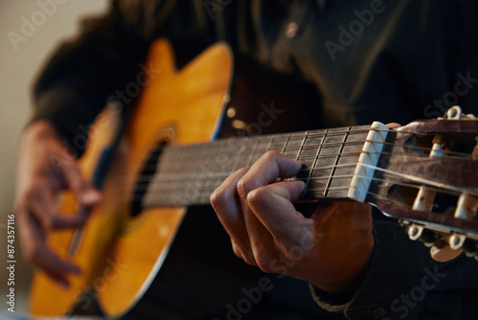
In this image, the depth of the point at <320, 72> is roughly 719 mm.
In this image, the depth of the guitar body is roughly 844 mm.
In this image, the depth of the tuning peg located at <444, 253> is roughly 477 mm.
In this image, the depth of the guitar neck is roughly 622 mm.
